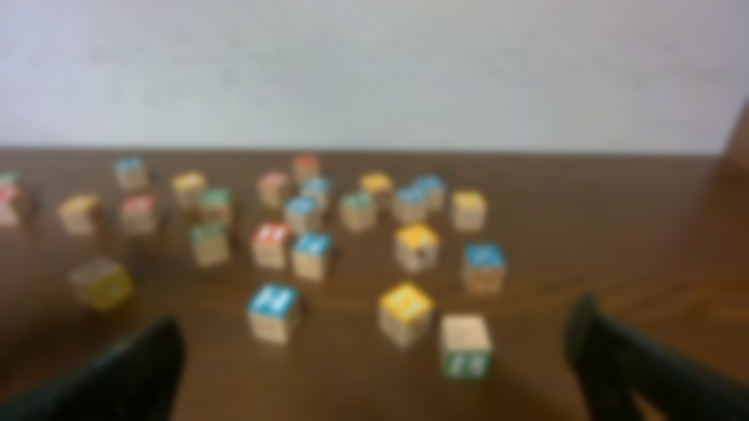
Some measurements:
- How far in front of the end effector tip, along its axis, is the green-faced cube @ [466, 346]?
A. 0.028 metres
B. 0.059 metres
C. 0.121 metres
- C. 0.121 metres
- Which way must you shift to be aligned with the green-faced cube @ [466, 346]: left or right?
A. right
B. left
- A. right
